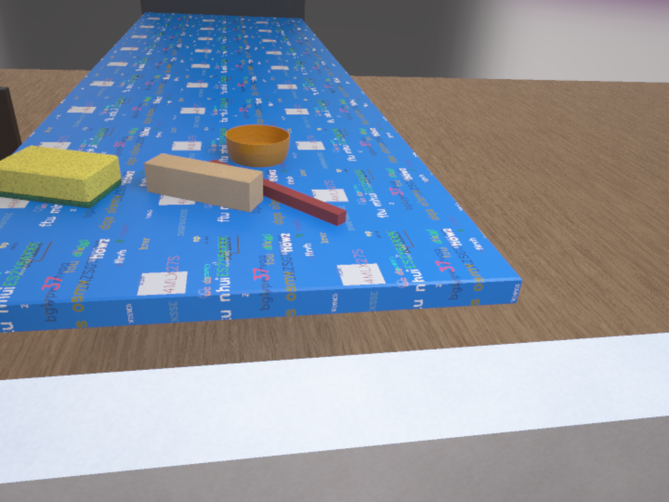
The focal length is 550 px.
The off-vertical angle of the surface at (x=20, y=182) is 0 deg.
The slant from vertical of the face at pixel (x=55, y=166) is 90 deg.
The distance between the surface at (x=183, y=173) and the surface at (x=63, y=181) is 12.0 cm.
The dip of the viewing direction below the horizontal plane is 30 deg.
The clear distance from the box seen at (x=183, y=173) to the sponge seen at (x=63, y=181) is 3.7 cm.
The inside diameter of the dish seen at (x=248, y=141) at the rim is 8.2 cm.
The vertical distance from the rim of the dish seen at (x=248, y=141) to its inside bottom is 2.4 cm.
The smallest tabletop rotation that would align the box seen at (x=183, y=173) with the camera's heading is 74 deg.
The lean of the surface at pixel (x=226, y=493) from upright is 0 deg.
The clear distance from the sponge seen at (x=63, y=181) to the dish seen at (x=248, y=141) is 14.0 cm.
